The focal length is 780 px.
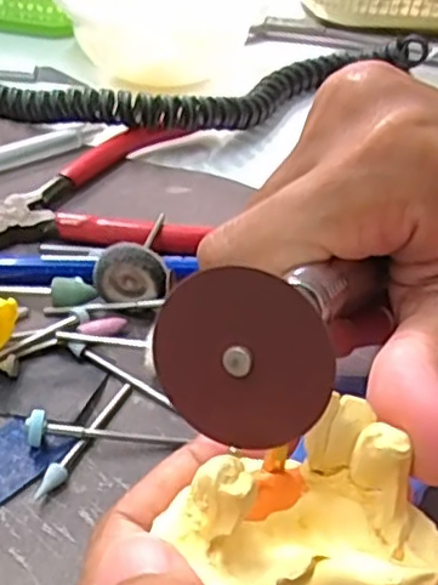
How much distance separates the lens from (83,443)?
0.21 meters

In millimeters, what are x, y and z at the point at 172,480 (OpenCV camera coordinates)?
(-9, 37, 153)

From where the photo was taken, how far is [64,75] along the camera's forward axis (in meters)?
0.38

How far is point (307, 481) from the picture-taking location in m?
0.15

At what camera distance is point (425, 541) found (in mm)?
143

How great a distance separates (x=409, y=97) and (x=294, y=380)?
0.08 meters

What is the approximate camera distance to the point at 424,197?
0.17 metres

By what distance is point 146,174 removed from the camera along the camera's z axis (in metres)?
0.32

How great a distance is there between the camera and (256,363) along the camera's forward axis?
13.2 centimetres

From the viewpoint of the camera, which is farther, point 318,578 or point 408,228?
point 408,228

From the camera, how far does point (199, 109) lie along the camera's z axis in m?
0.33

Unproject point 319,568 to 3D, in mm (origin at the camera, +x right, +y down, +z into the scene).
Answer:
(17, 47, 131)

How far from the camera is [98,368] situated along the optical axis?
9.26 inches

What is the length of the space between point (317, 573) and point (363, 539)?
0.01 meters

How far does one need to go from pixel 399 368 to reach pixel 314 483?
0.03m

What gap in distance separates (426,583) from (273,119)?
0.895ft

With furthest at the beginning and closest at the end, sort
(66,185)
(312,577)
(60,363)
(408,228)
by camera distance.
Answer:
1. (66,185)
2. (60,363)
3. (408,228)
4. (312,577)

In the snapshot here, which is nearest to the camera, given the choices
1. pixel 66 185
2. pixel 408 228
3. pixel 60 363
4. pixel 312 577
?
pixel 312 577

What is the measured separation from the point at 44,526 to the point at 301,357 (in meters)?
0.10

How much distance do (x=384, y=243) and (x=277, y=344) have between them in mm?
54

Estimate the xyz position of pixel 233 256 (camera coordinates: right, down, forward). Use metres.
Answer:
(0.003, -0.008, 0.176)

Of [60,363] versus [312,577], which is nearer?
[312,577]

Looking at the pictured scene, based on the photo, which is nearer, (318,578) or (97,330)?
(318,578)
